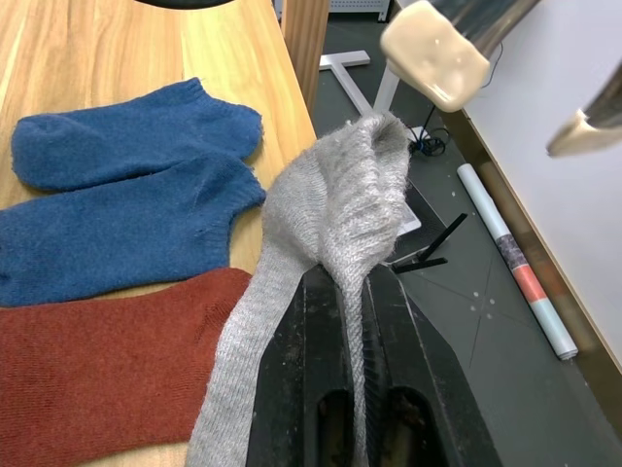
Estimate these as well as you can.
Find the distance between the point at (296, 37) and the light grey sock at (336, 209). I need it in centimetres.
42.4 centimetres.
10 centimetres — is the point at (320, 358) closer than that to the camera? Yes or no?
Yes.
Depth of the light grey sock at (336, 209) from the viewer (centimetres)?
9.3 centimetres.
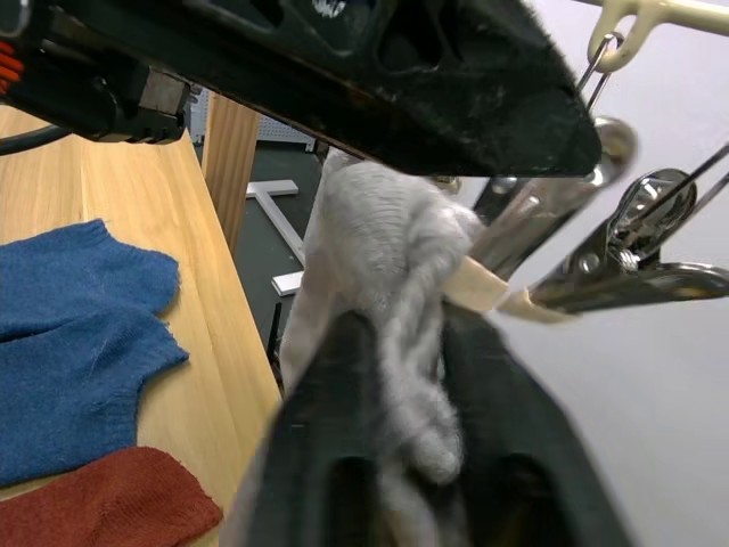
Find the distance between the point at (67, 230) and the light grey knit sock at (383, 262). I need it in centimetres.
34.1 centimetres.
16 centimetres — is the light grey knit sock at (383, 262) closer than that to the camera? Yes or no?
Yes.
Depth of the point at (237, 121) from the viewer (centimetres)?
45.0 centimetres.
